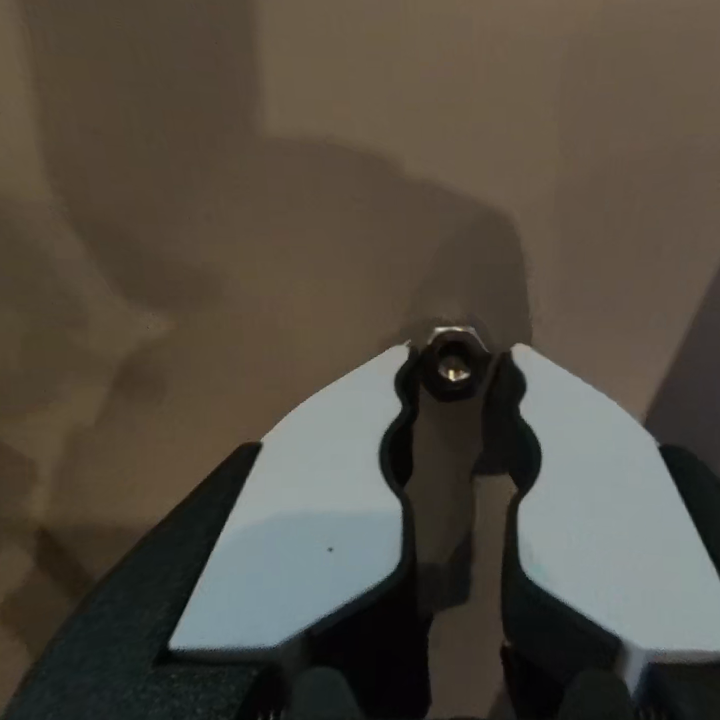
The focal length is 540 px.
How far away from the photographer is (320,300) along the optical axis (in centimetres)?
15.0

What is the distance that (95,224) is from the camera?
0.513 feet

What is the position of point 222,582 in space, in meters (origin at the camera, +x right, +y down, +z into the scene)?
(-0.017, 0.029, 0.072)

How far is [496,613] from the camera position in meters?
0.16

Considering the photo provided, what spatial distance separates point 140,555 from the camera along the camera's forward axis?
0.08 m

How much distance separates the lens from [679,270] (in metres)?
0.13

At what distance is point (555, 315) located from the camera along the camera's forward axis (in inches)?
5.47

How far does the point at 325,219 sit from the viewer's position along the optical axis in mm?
145

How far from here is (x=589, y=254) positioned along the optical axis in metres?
0.13

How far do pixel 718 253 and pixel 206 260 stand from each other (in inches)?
5.28

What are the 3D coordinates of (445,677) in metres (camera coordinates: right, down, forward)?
(0.029, 0.107, 0.171)

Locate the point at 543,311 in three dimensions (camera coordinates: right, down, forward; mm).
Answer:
(50, -13, 139)

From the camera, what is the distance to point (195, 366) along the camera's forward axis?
161mm
